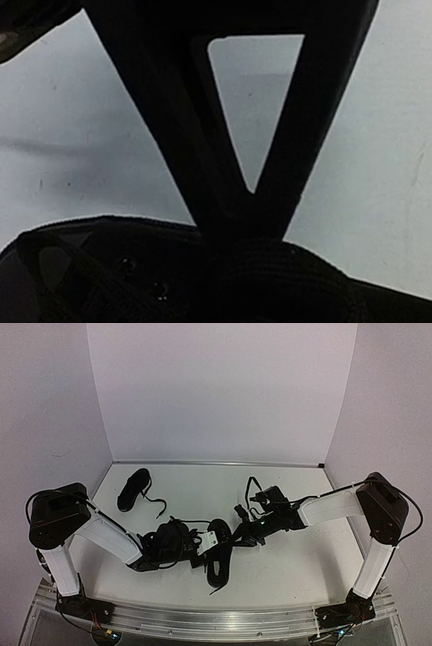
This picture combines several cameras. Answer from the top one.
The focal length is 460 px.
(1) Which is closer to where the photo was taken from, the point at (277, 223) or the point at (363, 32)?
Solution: the point at (363, 32)
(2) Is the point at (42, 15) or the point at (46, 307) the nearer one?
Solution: the point at (42, 15)
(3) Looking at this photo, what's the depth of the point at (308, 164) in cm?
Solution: 10.5 cm
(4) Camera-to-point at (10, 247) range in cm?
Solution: 18.4 cm
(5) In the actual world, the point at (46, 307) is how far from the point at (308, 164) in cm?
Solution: 11.1 cm
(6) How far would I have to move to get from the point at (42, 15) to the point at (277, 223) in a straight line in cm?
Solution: 9.2 cm
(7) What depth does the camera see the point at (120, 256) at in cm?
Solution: 16.5 cm
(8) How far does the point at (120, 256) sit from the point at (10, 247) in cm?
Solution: 5.7 cm
